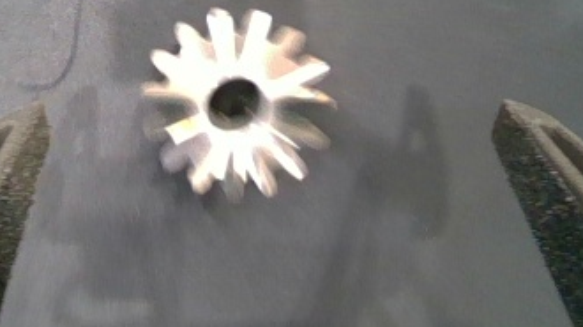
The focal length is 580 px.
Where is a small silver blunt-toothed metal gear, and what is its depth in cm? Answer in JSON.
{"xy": [239, 75], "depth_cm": 14.8}
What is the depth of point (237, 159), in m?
0.15
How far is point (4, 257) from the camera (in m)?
0.10
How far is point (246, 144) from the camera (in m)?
0.15
